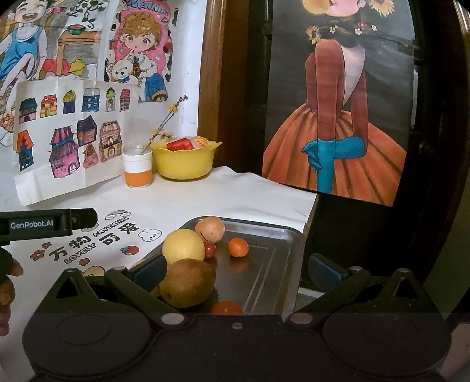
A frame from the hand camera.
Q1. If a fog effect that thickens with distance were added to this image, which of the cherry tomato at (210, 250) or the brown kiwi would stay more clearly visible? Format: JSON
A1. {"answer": "the brown kiwi"}

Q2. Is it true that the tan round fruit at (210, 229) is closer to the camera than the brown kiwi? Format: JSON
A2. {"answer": "no"}

